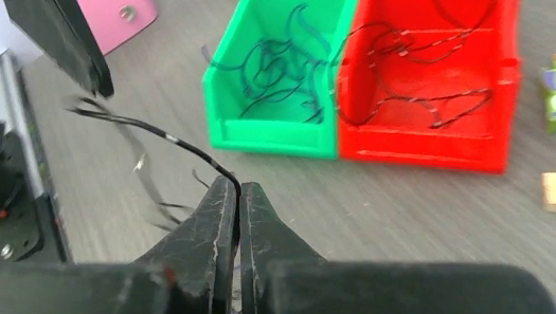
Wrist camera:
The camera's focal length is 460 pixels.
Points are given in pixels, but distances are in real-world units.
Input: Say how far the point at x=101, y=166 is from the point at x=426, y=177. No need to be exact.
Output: 34 centimetres.
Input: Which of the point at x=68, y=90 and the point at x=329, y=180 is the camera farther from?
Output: The point at x=68, y=90.
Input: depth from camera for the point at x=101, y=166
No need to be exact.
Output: 50 centimetres.
